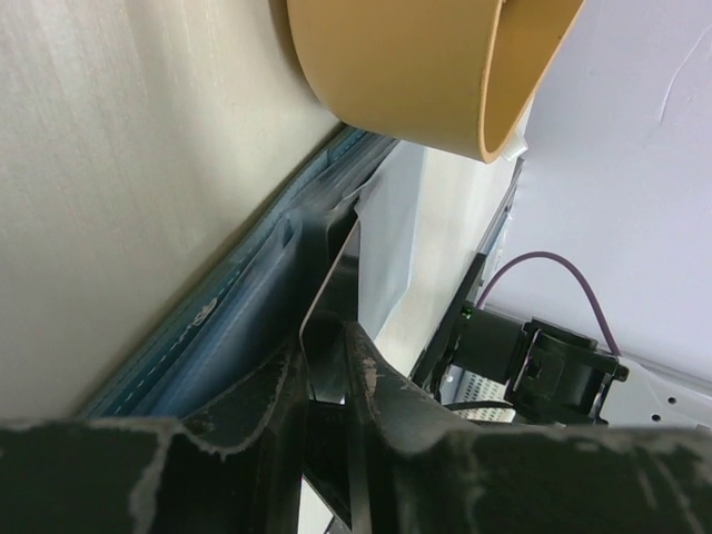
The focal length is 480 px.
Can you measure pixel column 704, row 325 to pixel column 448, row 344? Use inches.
18.5 in
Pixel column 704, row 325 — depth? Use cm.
70.2 cm
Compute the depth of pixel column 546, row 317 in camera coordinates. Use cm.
80.9 cm
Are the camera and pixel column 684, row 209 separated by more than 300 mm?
yes
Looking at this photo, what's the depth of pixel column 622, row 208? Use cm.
65.5 cm
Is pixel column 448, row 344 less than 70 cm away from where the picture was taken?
yes
